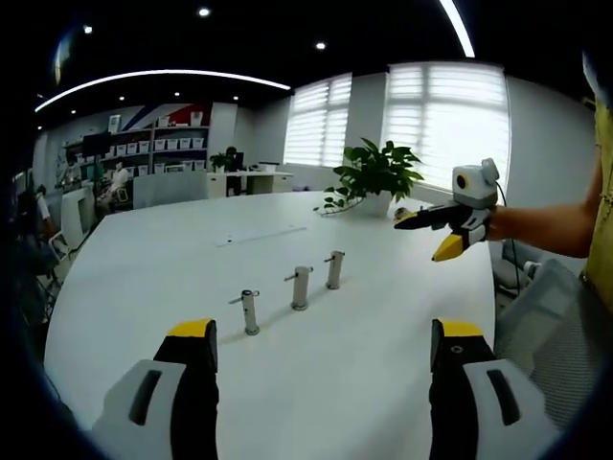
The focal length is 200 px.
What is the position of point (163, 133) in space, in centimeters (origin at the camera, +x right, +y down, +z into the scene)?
(-370.5, -233.7, 321.9)

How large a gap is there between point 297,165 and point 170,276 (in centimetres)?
384.4

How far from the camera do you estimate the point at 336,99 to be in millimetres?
2962

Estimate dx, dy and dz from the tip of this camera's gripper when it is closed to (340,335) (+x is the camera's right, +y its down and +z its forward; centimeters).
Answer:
(2.1, 7.4, 12.3)

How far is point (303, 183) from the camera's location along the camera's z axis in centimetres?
378.1

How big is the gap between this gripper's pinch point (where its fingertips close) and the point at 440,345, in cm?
6.8

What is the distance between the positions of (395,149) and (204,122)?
203.52 inches

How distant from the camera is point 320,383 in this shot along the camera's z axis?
6.58 inches

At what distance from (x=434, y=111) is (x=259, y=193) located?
3073mm

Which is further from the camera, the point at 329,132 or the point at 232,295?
the point at 329,132

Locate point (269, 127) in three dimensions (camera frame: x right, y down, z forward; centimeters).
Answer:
(-128.7, -262.4, 443.5)

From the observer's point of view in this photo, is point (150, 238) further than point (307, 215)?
No

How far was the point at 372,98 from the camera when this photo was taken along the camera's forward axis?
2430 millimetres

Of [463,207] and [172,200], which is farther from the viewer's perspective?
[172,200]

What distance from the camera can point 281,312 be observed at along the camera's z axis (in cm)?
27.0

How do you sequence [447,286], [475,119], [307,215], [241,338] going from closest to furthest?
[241,338], [447,286], [307,215], [475,119]

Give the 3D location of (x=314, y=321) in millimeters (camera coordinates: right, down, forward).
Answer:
(-9, 122, 261)

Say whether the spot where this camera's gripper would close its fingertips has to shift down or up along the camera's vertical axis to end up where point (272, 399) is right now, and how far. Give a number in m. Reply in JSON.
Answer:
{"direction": "down", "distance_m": 0.101}

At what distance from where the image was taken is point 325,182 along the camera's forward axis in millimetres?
3385

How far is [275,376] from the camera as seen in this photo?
0.169 m

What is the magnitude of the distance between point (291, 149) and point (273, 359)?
428.4 cm

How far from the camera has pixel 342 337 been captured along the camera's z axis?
23.5 cm

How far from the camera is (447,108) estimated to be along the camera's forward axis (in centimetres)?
174.4

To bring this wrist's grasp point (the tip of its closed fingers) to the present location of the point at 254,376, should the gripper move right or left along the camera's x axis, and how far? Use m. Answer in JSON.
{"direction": "left", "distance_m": 0.073}

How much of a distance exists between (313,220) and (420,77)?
269.1 centimetres

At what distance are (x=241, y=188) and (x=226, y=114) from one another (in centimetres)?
229.2

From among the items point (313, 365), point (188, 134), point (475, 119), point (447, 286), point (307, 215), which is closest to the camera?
point (313, 365)
